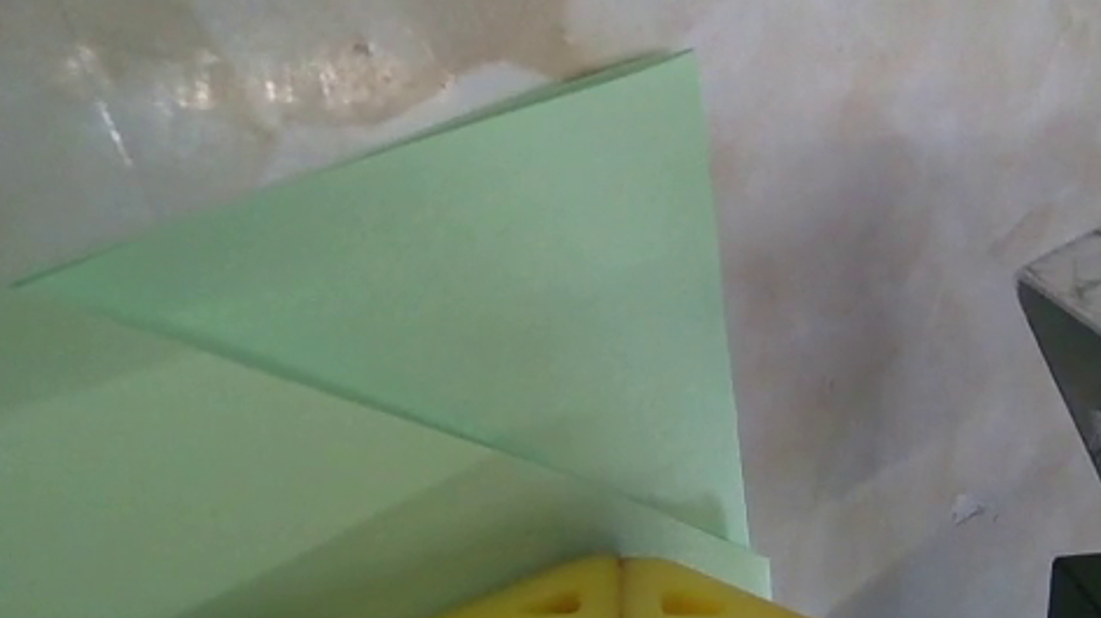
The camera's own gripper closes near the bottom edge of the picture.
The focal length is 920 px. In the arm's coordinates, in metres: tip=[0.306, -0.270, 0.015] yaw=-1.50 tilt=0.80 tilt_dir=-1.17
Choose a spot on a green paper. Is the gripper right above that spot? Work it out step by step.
Green paper: at (500, 278)
Where the gripper would land: (605, 595)
Error right in the image ≈ -0.013 m
Error up in the image ≈ 0.036 m
Image right, in the arm's axes = (cos(yaw), sin(yaw)) = (cos(-1.50), sin(-1.50)) = (0.071, -0.997)
Image up, in the arm's axes = (-sin(yaw), cos(yaw)) = (0.997, 0.071)
Move = error right × image right + error up × image up = -0.013 × (0.071, -0.997) + 0.036 × (0.997, 0.071) = (0.035, 0.016) m
Target = tip + move = (0.306, -0.270) + (0.035, 0.016) = (0.341, -0.254) m
Distance to move = √(0.035² + 0.016²) = 0.038 m
Lined up (within 0.02 m)? 0.038 ≥ 0.02, so no
